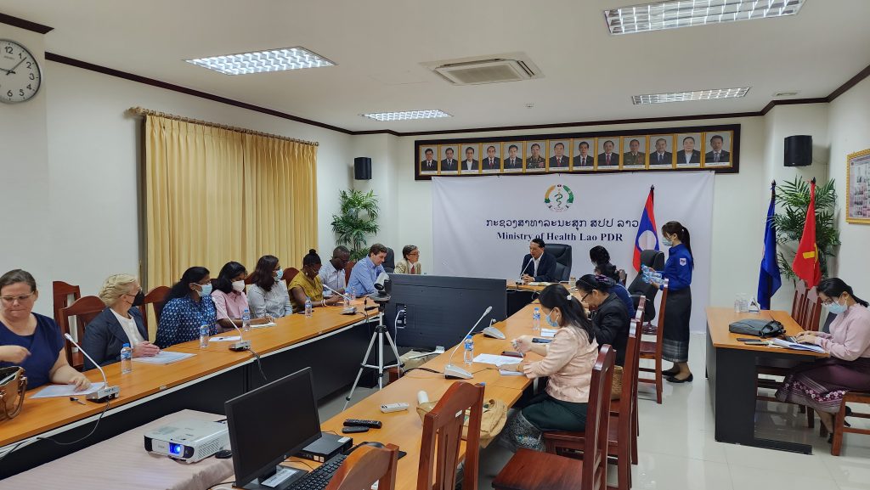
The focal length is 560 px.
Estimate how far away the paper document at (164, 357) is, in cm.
329.7
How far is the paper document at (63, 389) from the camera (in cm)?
266.0
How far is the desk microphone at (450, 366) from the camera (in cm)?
301.6
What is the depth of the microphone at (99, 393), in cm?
254.7
